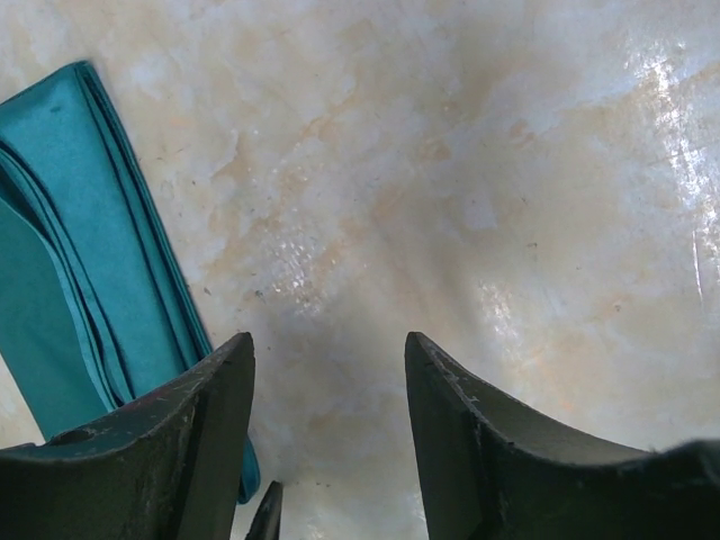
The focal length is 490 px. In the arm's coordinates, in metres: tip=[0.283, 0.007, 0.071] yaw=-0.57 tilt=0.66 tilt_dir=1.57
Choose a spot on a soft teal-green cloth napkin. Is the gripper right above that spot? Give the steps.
Soft teal-green cloth napkin: at (18, 185)
Going straight down, the gripper lands at: (387, 281)
Offset right in the image ≈ -0.202 m
Offset up in the image ≈ 0.027 m
Image right, in the arm's axes = (cos(yaw), sin(yaw)) = (cos(-0.57), sin(-0.57)) = (0.842, -0.540)
Image up, in the arm's axes = (-sin(yaw), cos(yaw)) = (0.540, 0.842)
Move = offset right × image right + offset up × image up = -0.202 × (0.842, -0.540) + 0.027 × (0.540, 0.842) = (-0.156, 0.132) m
Goal = tip + move = (0.283, 0.007) + (-0.156, 0.132) = (0.127, 0.139) m
Distance to move = √((-0.156)² + 0.132²) = 0.204 m
Lined up (within 0.02 m)? 0.204 ≥ 0.02, so no
